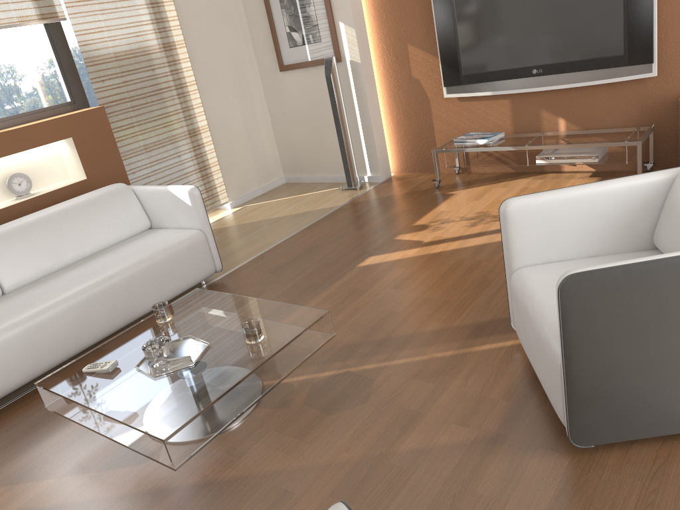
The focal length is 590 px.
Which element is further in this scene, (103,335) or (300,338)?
(103,335)

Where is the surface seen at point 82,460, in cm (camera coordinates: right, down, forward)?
(-105, 84, 240)

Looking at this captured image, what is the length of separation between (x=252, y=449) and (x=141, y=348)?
0.69m

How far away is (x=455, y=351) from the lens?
260 centimetres

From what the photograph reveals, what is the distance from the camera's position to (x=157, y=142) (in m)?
4.94

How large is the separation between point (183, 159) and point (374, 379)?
334 centimetres

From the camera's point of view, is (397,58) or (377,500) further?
(397,58)

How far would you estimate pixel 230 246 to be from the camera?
181 inches

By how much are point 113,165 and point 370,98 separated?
2.25 m

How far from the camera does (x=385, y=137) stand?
554 centimetres

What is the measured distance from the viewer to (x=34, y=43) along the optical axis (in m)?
4.36

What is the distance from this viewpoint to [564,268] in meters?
2.29

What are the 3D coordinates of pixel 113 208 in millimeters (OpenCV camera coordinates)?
(-1519, -314, 3944)

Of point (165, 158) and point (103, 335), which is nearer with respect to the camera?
point (103, 335)

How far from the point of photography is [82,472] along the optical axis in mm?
2330

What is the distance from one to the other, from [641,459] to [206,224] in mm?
2798

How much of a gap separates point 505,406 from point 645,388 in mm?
550

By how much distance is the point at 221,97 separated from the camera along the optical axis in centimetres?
547

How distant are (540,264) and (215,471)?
1494 mm

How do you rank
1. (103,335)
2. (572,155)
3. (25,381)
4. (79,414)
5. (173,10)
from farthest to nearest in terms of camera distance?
(173,10) > (572,155) > (103,335) > (25,381) > (79,414)

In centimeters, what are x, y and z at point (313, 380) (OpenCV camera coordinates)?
(-12, 56, 260)

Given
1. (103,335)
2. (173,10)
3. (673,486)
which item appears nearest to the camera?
(673,486)

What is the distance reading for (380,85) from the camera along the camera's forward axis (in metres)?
5.34
